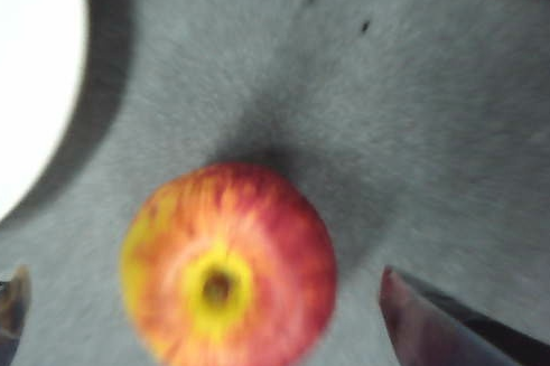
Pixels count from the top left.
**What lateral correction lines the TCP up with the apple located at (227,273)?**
Right by 6 mm.

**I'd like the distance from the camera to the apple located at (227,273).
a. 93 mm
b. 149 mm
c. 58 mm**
b

